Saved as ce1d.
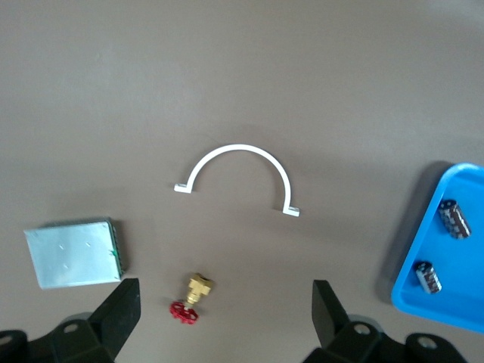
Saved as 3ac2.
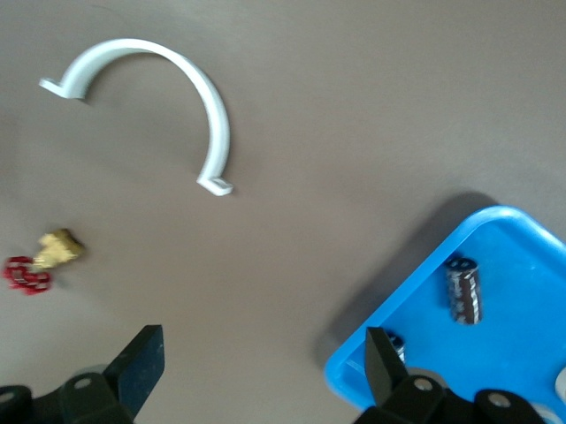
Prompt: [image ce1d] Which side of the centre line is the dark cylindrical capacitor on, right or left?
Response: right

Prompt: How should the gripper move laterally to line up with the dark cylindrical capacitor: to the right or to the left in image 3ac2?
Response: right

